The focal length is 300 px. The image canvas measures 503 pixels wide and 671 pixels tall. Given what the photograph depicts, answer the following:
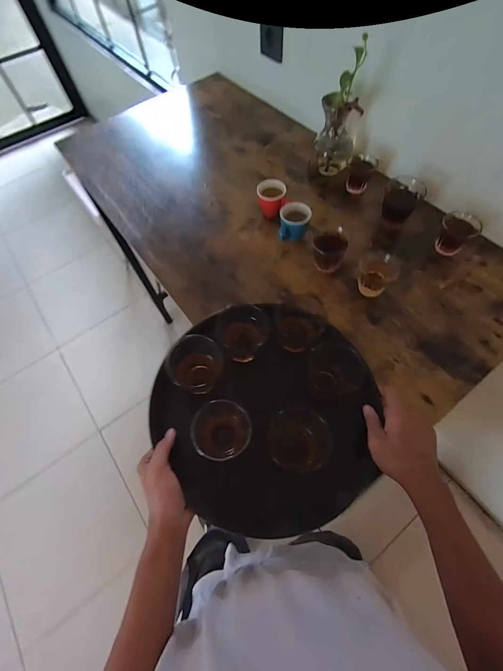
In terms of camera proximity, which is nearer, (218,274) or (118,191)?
(218,274)

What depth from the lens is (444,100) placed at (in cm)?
58.6

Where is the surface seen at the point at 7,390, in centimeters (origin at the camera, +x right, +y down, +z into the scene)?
(-139.2, 31.6, 173.2)

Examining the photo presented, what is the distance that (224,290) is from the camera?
24.05 inches

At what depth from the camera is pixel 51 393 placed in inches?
65.41

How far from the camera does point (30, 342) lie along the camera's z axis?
1.92m

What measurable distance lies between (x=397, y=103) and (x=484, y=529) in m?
1.58

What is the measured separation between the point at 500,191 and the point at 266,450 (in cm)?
70.2

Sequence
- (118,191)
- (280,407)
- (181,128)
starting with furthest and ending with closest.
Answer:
(181,128)
(118,191)
(280,407)

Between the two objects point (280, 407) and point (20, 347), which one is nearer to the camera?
point (280, 407)

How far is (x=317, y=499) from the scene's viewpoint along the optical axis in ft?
1.38

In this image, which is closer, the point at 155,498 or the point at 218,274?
the point at 155,498

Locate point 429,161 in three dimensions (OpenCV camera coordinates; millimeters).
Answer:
(381, -371, 649)

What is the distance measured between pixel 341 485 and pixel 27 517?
165.0 centimetres

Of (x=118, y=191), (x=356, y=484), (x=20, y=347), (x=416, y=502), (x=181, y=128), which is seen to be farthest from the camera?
(x=20, y=347)

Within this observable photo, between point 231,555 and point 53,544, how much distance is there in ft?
4.33

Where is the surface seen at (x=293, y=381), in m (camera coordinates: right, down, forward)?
(0.067, 0.073, 0.484)

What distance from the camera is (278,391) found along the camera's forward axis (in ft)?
1.60

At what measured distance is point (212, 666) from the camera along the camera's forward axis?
24.3 centimetres

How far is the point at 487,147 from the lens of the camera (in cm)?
56.1

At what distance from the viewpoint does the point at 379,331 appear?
548 mm

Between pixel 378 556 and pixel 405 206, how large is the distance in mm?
1076

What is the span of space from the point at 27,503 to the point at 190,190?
1.61m
